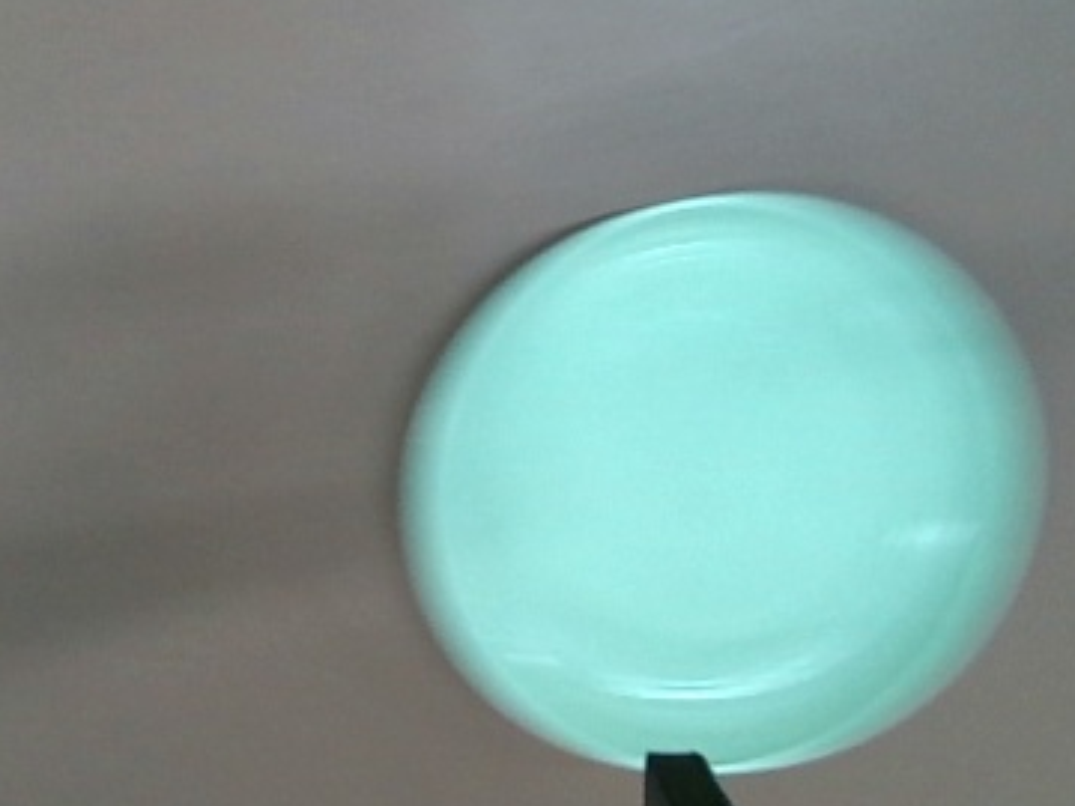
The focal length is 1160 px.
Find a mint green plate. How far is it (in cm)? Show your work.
Pixel: (721, 485)
Endpoints: (404, 482), (1040, 482)
Size in pixels = 1040 - 404 = 636 px
Physical size ≈ 20.6 cm
Distance = focal length · physical size / size in pixels = 1160 · 20.6 / 636 = 37.6 cm
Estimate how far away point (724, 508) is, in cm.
39.8
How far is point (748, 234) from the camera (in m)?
0.374
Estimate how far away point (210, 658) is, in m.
0.414
